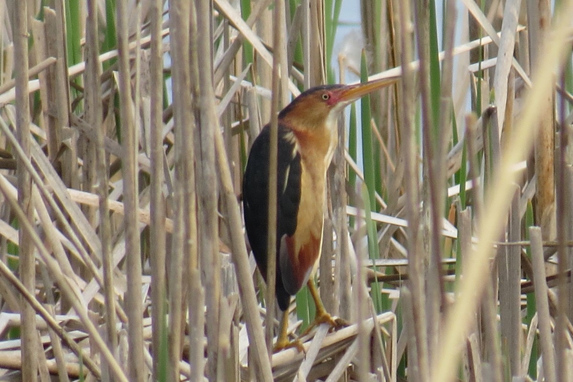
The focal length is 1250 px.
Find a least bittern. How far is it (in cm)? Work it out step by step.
Location: (298, 190)
Edge pixels: (275, 349), (316, 87)
Span in the image = √((316 - 275)² + (349 - 87)²) = 265 px
True span ≈ 19.0 cm
Distance from the camera = focal length × true span / span in the image = 1250 × 19.0 / 265 = 89.6 cm
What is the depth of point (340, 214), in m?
0.799
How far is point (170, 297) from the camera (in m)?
0.630
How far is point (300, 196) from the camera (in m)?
0.907
